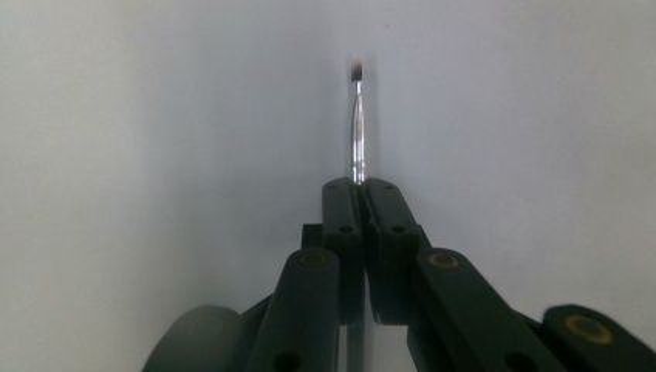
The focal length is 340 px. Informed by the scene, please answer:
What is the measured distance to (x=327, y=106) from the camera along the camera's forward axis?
0.10m

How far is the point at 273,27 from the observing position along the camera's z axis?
4.04 inches

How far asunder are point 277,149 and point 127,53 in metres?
0.06

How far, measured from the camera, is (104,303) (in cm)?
12.0

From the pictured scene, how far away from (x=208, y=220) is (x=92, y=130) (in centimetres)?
4.8

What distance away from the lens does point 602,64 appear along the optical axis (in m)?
0.10

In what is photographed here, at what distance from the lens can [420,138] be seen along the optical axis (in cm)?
10.5

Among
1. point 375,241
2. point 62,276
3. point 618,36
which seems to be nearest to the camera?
point 375,241

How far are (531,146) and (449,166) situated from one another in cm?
2.6

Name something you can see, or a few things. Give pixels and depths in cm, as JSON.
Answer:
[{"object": "brush", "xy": [358, 179], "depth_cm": 10.7}]

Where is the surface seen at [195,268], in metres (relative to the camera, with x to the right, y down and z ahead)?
(-0.045, 0.029, 0.116)

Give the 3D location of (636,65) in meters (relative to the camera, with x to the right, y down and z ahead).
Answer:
(0.091, -0.035, 0.098)

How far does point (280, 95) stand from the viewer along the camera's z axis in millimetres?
105

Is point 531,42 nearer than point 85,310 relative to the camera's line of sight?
Yes

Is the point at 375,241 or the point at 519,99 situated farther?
the point at 519,99

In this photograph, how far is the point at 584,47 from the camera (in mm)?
98

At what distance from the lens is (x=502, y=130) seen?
10.3cm

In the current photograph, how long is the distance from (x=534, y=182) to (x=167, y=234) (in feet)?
0.40
